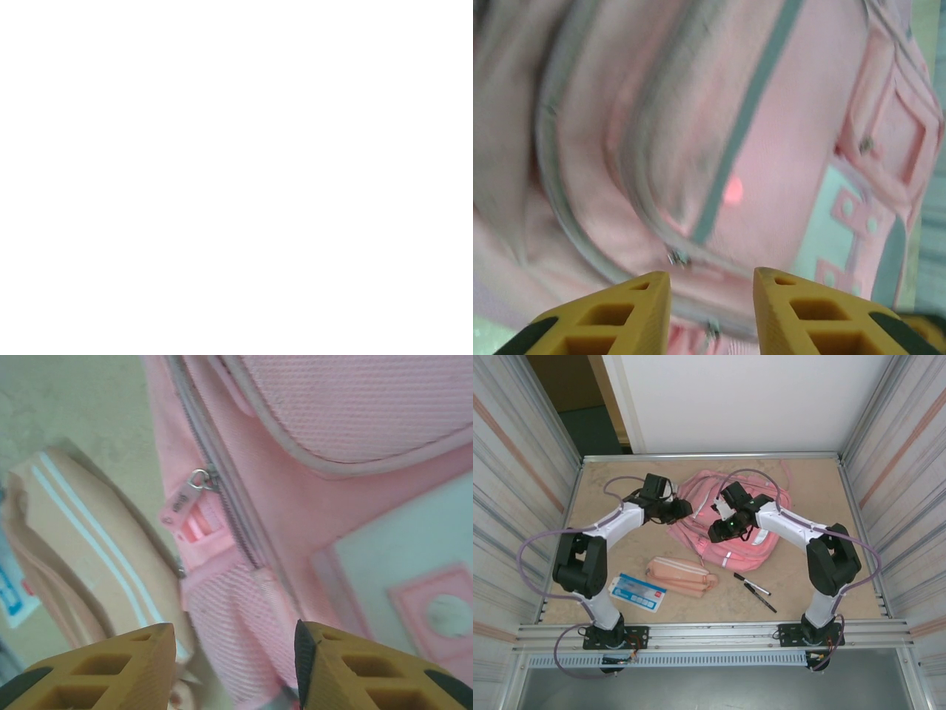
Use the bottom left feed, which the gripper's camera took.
- Which one is more in the foreground, the spot at [27, 630] or the pencil pouch at pixel [88, 547]?
- the pencil pouch at pixel [88, 547]
- Estimate the distance between the camera and the spot at [367, 680].
- 0.060 m
- How far away does the spot at [342, 447] sit from the point where this was shot?
- 0.107 m
- How far is the spot at [244, 640] from me, looking through this camera?
- 0.155 m
- Depth-wise, how much farther is the spot at [23, 428] than the spot at [441, 394]?
- 0.175 m
- In this picture, how far from the camera is the spot at [411, 502]?
- 0.106 m
